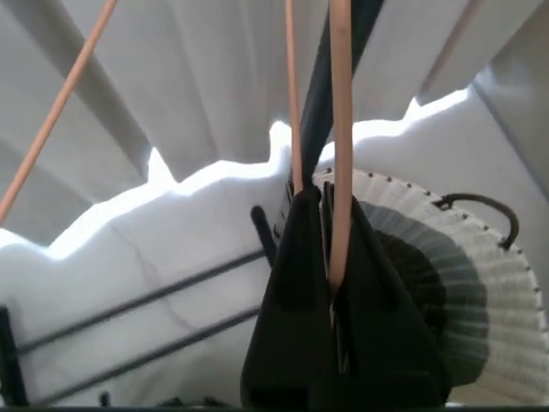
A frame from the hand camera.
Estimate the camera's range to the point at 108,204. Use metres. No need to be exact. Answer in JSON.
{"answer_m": 1.04}

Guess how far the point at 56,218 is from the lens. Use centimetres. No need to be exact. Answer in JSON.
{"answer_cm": 94}

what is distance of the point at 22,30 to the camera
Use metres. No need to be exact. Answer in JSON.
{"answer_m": 0.50}

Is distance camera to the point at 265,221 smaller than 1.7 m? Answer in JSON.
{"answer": true}

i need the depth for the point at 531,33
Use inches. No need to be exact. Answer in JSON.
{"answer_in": 40}

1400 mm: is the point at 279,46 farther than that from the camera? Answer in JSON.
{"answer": false}

